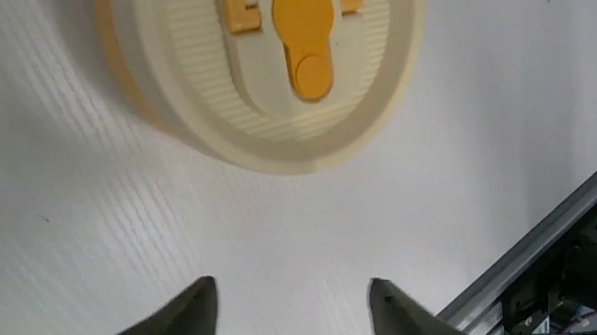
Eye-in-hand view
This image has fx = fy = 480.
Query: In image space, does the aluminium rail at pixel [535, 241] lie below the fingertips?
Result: no
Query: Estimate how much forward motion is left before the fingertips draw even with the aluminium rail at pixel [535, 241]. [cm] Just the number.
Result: 20.0
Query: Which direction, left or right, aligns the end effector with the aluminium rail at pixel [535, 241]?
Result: right
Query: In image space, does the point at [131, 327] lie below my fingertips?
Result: yes
